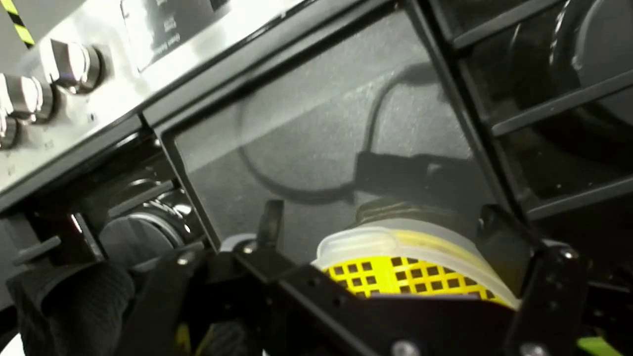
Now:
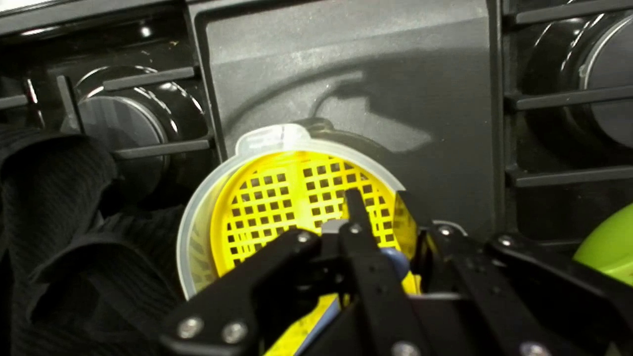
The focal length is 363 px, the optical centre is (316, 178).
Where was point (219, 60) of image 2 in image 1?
[193, 167]
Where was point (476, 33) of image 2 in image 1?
[423, 67]
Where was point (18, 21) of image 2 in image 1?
[46, 175]
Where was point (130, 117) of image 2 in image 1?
[144, 231]
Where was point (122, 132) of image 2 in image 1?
[141, 245]
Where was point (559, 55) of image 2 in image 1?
[542, 53]
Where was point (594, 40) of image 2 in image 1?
[577, 25]
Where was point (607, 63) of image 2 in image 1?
[603, 46]
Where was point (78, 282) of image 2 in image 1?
out of view
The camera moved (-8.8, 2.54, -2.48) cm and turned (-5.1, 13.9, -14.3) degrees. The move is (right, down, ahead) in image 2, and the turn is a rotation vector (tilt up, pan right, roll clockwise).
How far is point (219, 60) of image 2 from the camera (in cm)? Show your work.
In image 1: (193, 167)
Lens distortion: small
Corrected for the turn = (193, 167) rotated by (5.1, -13.9, 14.3) degrees = (95, 85)
Parallax in x = 95 - 219 = -124 px
Pixels from centre = 95 - 316 = -221 px
Depth = (focal length * move right - pixels from centre * move ahead) / parallax = (363 * (-8.8) - (-221) * (-2.48)) / (-124) = (-3194.4 - 548.08) / (-124) = -3742.48 / (-124) = 30.2 cm
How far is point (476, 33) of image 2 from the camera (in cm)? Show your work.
In image 1: (423, 67)
Lens distortion: small
Corrected for the turn = (423, 67) rotated by (5.1, -13.9, 14.3) degrees = (362, 56)
Parallax in x = 362 - 476 = -114 px
Pixels from centre = 362 - 316 = 46 px
Depth = (focal length * move right - pixels from centre * move ahead) / parallax = (363 * (-8.8) - 46 * (-2.48)) / (-114) = (-3194.4 - (-114.08)) / (-114) = -3080.32 / (-114) = 27.0 cm
